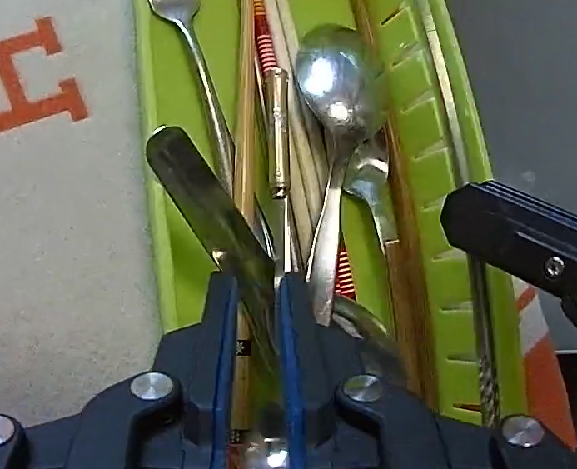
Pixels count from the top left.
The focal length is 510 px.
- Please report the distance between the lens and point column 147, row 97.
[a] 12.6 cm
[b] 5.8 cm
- a
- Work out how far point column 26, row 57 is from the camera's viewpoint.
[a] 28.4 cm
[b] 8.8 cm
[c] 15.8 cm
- c
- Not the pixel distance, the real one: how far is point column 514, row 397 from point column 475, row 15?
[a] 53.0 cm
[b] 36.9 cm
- a
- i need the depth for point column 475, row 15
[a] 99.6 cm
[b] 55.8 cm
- b
